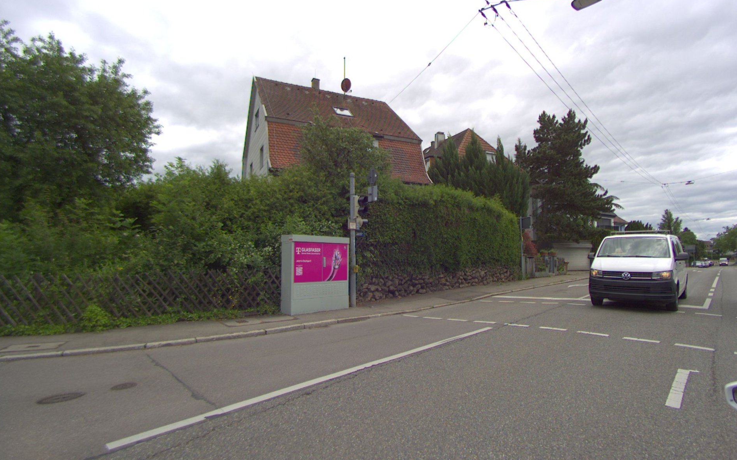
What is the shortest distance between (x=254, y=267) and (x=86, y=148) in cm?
594

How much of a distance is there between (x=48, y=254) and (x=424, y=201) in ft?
34.0

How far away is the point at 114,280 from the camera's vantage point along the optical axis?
7916mm

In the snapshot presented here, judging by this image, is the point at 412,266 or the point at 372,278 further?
the point at 412,266

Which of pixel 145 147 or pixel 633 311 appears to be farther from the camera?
pixel 145 147

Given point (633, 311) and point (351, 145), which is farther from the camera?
point (351, 145)

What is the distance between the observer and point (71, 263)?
8685 millimetres

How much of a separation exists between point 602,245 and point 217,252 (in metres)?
11.0

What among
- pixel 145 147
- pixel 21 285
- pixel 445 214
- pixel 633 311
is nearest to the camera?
pixel 21 285

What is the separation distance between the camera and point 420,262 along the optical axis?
14106 mm

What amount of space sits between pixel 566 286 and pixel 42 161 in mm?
18010

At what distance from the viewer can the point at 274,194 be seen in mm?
11338

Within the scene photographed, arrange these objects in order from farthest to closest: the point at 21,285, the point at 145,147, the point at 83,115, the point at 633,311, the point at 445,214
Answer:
1. the point at 445,214
2. the point at 145,147
3. the point at 83,115
4. the point at 633,311
5. the point at 21,285

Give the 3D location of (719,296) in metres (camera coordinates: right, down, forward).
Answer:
(10.13, 1.85, 11.03)

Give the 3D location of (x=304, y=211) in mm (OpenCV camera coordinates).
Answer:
(-1865, -534, 11261)

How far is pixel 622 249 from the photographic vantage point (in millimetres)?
11430

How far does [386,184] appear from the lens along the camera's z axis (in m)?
13.2

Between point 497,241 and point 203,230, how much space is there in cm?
1338

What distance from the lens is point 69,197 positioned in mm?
11049

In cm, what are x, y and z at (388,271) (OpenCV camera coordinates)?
(69, 136, 1302)

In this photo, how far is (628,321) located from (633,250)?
3.33 m

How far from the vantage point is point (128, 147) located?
12.1 metres

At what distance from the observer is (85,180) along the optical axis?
10761 mm
